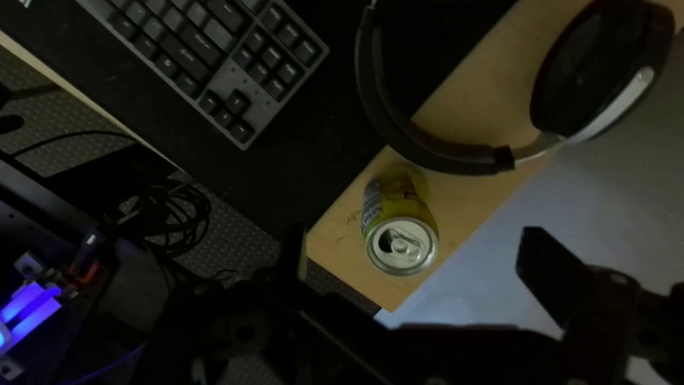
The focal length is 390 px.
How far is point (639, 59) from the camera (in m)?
0.254
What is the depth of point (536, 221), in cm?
90.8
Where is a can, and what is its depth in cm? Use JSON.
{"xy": [403, 214], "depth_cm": 28.9}
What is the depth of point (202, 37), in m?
0.340
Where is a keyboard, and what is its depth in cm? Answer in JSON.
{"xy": [224, 64], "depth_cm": 35.8}
